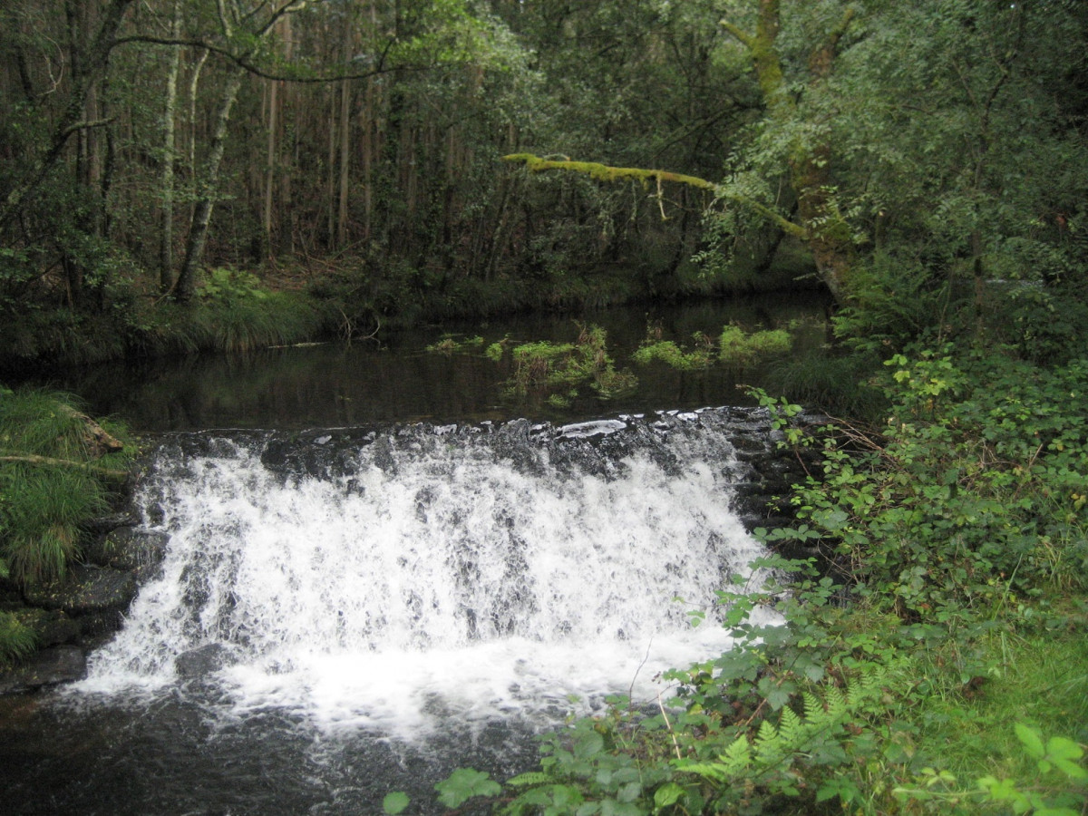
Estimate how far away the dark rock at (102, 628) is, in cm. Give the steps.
Edge pixels: (75, 619), (123, 619)
Actual size ≈ 36.0 cm
Apparent size = 123 - 75 = 48 px
Focal length ≈ 790 px
Depth = focal length · actual size / apparent size = 790 · 36.0 / 48 = 592.5 cm
